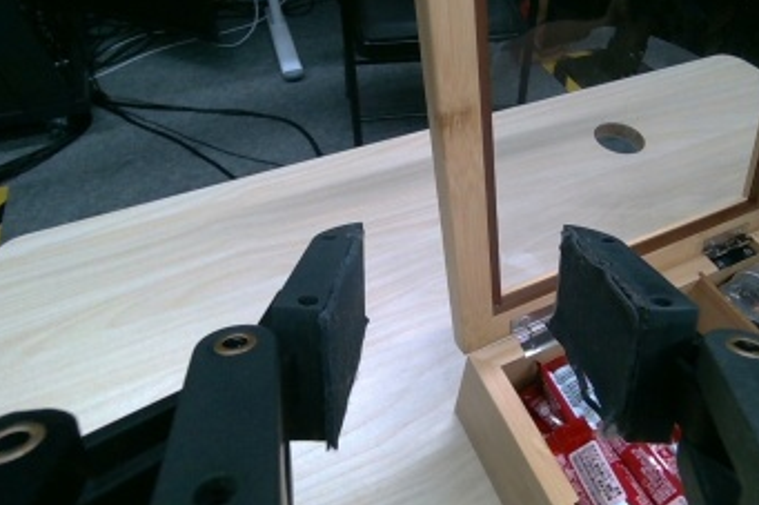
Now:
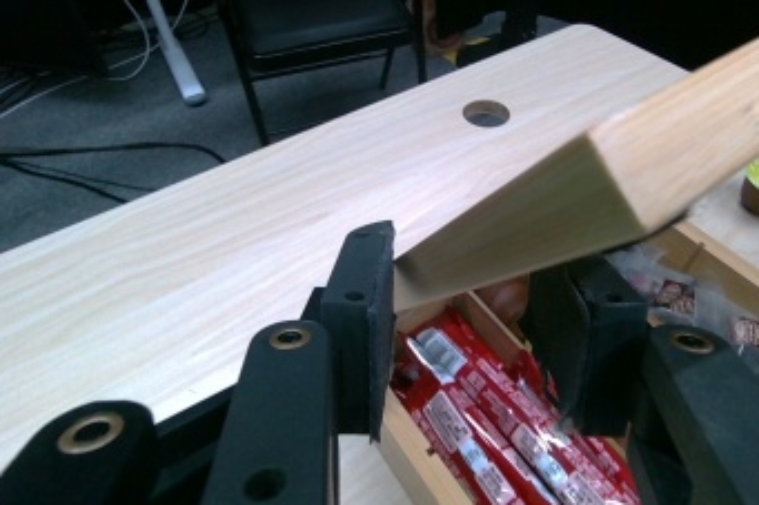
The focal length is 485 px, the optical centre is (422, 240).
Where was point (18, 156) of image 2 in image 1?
[127, 106]
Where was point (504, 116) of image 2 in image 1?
[636, 144]
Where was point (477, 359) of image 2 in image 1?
hidden
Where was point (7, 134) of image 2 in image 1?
[120, 84]
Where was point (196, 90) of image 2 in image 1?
[295, 65]
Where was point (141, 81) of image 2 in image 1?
[245, 50]
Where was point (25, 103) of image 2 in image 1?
[140, 57]
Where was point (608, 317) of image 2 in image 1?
on the gripper
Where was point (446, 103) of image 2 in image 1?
[576, 121]
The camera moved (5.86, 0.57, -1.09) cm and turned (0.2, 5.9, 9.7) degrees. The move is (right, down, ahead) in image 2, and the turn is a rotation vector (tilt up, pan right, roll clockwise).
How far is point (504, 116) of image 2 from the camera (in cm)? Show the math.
Same point in image 1: (636, 144)
Lens distortion: small
Without the rotation = (636, 144) rotated by (-0.2, -5.9, -9.7) degrees = (561, 120)
Parallax in x = 561 − 504 = 57 px
Pixels from centre = 561 − 422 = 139 px
Depth = (focal length × move right − pixels from centre × move ahead) / parallax = (485 × 5.86 − 139 × (-1.09)) / 57 = (2842.1 − (-151.51)) / 57 = 2993.61 / 57 = 52.5 cm
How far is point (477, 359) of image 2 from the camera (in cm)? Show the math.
Same point in image 1: hidden, so can't triangulate
Depth ≈ 25.8 cm
